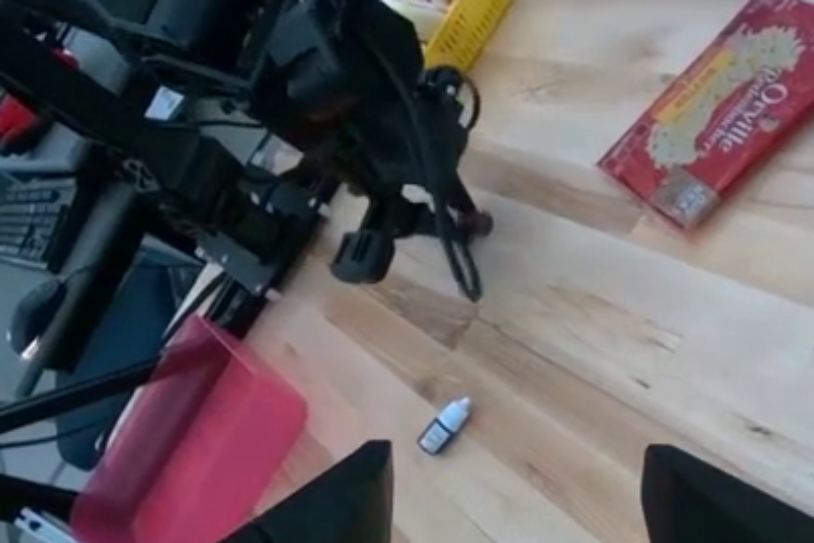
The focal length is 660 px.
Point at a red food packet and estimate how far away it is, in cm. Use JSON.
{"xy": [788, 49], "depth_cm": 42.0}
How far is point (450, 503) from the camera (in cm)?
46.9
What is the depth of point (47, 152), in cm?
102.8
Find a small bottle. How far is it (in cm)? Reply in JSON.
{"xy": [450, 418], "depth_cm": 47.8}
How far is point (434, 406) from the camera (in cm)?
51.3
